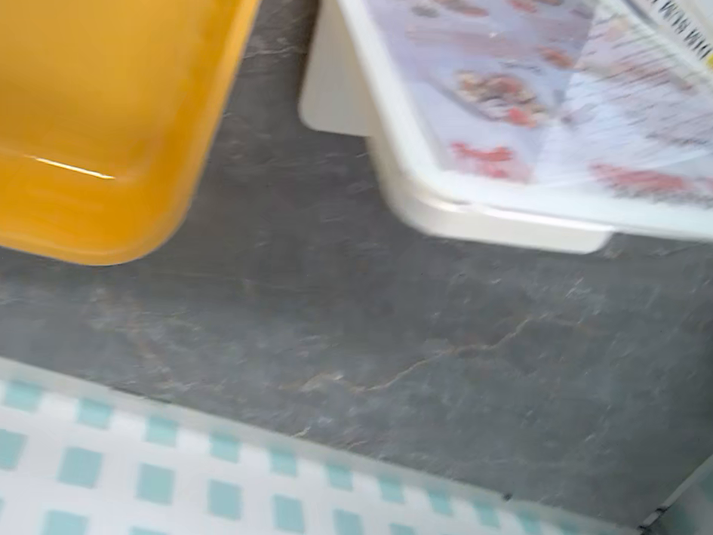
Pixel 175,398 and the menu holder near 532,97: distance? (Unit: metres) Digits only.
0.354
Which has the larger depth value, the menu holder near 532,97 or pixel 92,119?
pixel 92,119
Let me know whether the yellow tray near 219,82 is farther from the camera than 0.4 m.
Nope.
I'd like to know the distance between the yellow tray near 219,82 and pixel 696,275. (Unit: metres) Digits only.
0.425
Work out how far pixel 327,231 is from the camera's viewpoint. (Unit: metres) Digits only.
0.372
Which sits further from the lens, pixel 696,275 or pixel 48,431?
pixel 696,275
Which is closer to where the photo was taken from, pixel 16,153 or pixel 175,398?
pixel 16,153
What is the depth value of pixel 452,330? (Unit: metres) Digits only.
0.449
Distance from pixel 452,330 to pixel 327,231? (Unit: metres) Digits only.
0.143
